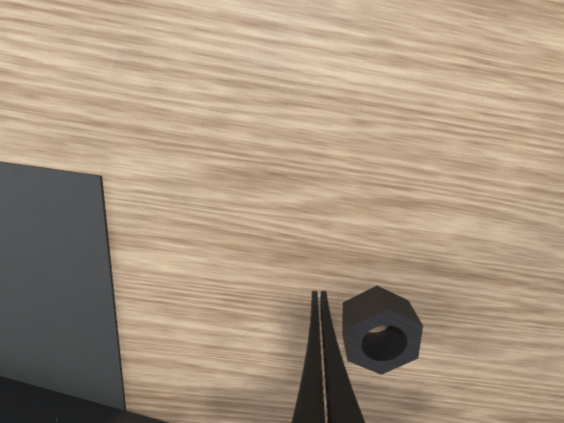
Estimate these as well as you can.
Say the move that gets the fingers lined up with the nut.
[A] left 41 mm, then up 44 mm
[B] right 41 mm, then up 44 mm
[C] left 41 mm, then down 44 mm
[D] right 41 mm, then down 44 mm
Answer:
D
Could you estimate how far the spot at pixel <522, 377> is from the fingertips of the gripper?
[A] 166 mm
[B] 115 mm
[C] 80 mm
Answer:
A
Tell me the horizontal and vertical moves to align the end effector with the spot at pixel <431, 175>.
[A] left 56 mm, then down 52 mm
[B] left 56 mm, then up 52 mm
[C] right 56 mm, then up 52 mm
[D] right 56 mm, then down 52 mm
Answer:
C
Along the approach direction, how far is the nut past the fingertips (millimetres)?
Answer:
23 mm.
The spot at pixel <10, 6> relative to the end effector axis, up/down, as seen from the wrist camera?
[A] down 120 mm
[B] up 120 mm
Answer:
B
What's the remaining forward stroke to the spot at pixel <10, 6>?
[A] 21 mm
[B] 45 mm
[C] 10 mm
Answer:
A
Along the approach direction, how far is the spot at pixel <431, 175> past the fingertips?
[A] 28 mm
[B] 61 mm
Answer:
A
